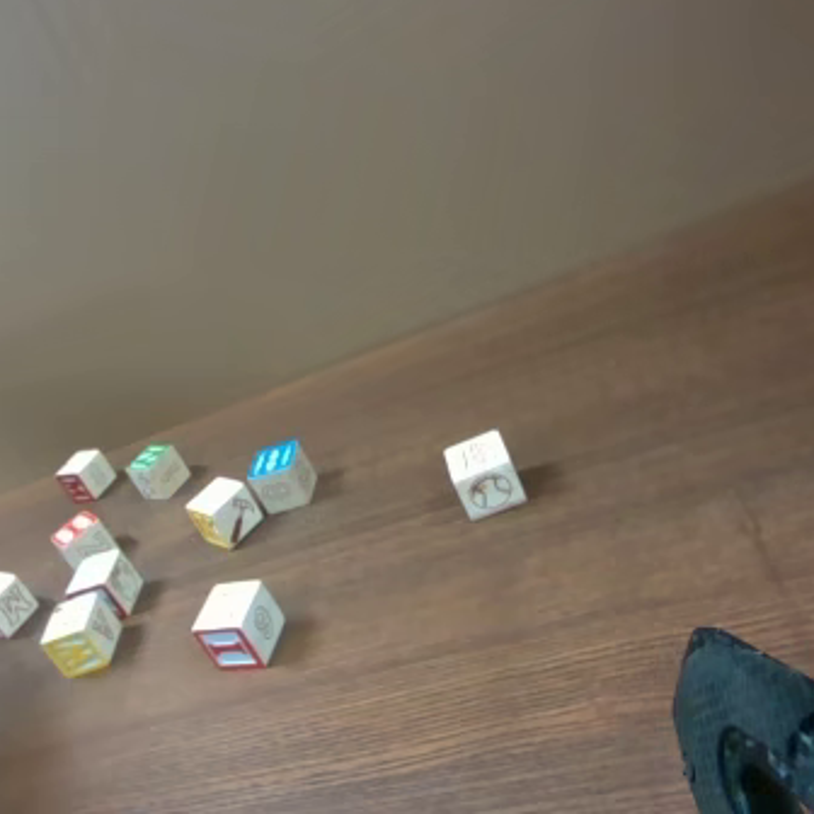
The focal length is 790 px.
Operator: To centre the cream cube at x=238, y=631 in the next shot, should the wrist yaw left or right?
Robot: Left.
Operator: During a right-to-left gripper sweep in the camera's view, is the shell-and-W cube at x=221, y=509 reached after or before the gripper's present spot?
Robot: After.
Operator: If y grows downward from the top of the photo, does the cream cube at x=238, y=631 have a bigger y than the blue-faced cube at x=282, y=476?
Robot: Yes.
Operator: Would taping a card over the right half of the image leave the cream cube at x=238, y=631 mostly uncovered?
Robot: Yes.
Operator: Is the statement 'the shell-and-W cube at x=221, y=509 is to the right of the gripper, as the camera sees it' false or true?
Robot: False.
